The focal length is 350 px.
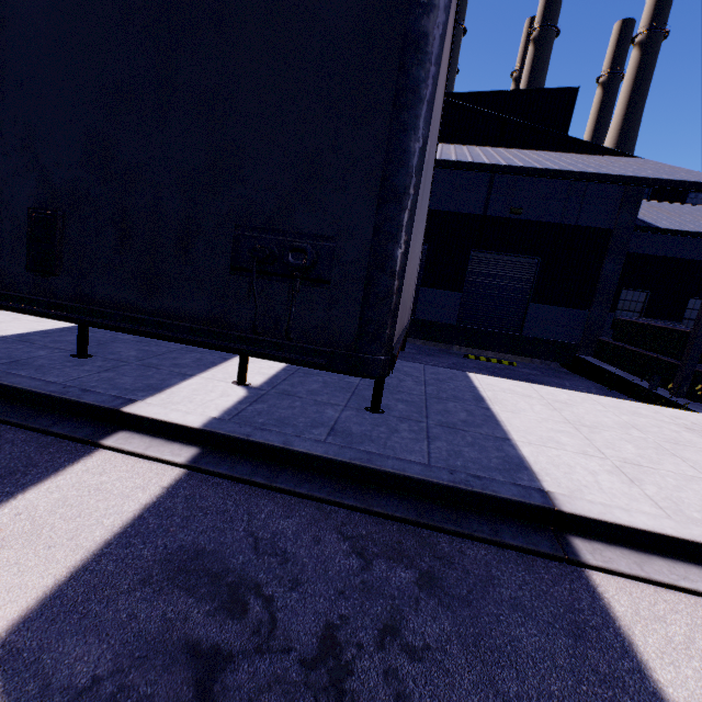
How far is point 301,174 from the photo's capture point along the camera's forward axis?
171 cm

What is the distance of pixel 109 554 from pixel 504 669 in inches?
112

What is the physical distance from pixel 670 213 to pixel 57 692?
79.5 feet

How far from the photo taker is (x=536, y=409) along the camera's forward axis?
6535 mm

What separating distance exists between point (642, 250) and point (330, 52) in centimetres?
2503

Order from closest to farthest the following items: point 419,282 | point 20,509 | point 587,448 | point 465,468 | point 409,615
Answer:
1. point 409,615
2. point 20,509
3. point 465,468
4. point 587,448
5. point 419,282

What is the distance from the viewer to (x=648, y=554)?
3.34 meters

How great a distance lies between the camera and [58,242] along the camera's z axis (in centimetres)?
197

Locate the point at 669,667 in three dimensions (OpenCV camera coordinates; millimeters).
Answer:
(2147, 2132, 2365)

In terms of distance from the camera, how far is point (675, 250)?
1958 centimetres

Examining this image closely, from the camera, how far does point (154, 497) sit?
10.7ft

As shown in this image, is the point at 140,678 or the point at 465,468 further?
the point at 465,468

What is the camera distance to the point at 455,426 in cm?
523

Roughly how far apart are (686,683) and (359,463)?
2752mm

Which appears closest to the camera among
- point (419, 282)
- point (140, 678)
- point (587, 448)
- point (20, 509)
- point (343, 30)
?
point (343, 30)

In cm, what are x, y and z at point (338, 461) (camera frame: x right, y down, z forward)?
(-14, 121, 384)

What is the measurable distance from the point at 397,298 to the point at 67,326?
8.78 m

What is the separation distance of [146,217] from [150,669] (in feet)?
8.14

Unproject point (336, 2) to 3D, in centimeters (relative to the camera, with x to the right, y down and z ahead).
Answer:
(-7, -159, 160)

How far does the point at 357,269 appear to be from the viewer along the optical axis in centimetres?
171

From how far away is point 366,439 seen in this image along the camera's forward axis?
4426 mm

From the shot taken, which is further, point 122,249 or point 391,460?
point 391,460

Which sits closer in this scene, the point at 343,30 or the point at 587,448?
the point at 343,30
